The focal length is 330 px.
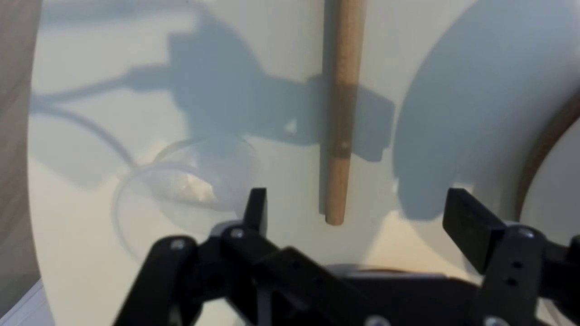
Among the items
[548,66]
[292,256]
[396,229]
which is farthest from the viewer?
[396,229]

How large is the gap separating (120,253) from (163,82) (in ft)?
0.450

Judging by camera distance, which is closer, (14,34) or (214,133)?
(214,133)

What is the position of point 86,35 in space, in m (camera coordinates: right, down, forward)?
(-0.118, -0.073, 0.191)

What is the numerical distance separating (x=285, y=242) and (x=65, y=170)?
0.158m

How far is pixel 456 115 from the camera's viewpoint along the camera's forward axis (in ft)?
0.646

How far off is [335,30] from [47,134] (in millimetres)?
192

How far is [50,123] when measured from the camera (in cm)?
21.3

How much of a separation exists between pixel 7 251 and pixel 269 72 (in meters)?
1.498

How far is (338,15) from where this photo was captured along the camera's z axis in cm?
17.7

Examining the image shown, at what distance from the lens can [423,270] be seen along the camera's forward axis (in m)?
0.241

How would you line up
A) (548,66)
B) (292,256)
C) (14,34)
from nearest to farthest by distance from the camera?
(292,256), (548,66), (14,34)

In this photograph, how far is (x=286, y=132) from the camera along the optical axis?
0.207m

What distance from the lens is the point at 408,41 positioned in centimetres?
18.3

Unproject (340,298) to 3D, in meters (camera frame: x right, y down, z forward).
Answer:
(0.011, 0.031, 0.077)

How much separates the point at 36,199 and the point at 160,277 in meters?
0.203

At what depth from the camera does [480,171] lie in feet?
0.688

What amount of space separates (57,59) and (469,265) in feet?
0.983

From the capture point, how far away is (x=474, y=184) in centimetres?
21.4

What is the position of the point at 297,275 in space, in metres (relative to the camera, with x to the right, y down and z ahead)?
(0.001, 0.029, 0.087)

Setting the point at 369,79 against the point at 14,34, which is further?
the point at 14,34

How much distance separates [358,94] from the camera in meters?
0.195
